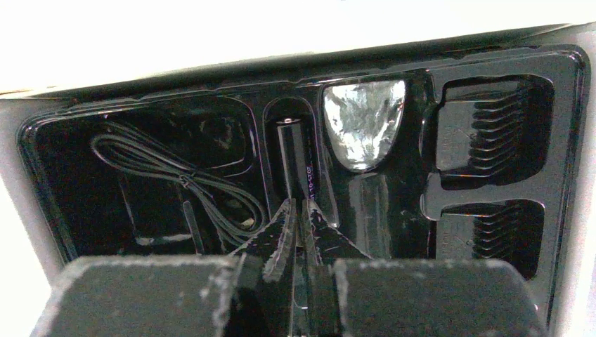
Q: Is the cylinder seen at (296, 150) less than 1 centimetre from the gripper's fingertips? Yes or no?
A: No
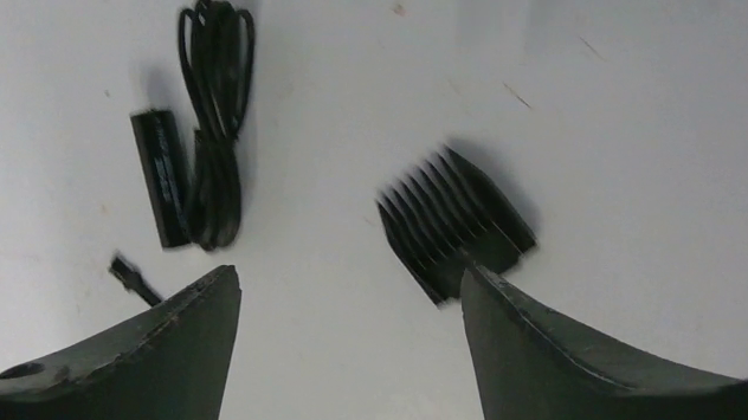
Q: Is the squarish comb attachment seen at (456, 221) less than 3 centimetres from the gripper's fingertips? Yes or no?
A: No
